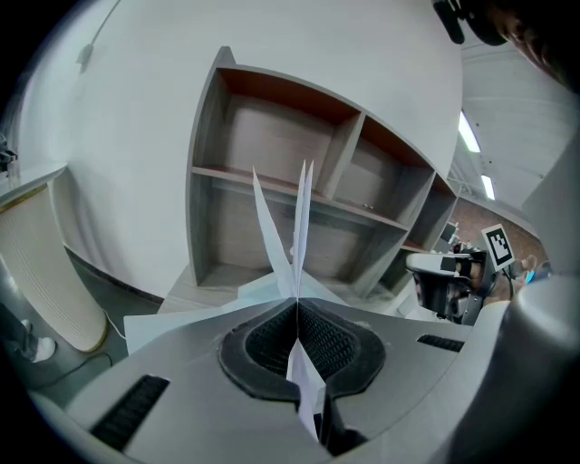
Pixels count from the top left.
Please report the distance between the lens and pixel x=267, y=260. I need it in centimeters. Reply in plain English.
Relative to the camera, pixel x=267, y=260 sits at a depth of 49.8 centimeters.

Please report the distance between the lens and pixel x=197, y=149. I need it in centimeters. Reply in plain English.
Relative to the camera, pixel x=197, y=149 sits at a depth of 21.2 centimeters.

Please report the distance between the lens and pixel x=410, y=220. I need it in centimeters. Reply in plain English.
Relative to the camera, pixel x=410, y=220 sits at a depth of 36.4 centimeters.

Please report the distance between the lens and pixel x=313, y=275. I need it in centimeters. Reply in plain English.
Relative to the camera, pixel x=313, y=275 sits at a depth of 56.7 centimeters.

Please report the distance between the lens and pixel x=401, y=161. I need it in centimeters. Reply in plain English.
Relative to the camera, pixel x=401, y=161 sits at a depth of 37.7 centimeters.

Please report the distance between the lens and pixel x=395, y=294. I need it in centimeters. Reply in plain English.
Relative to the camera, pixel x=395, y=294 sits at a depth of 57.2 centimeters.

